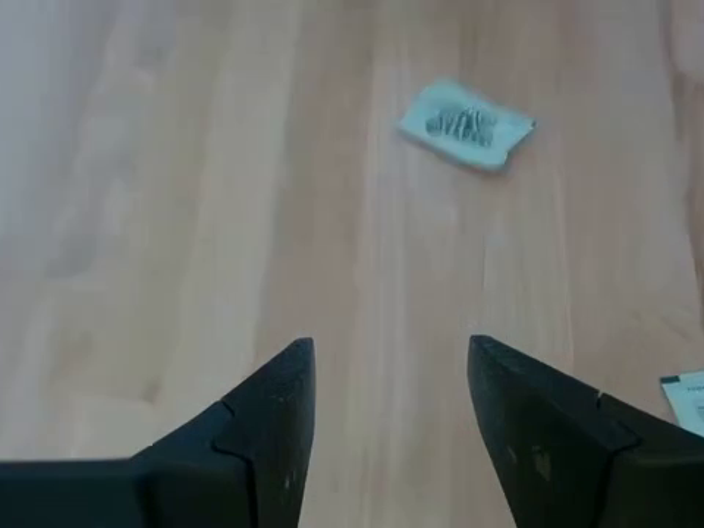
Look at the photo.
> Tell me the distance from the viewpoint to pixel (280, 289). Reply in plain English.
I'd estimate 23.2 centimeters.
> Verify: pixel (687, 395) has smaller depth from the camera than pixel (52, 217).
yes
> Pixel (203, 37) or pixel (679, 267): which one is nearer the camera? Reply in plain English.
Pixel (679, 267), it seems.
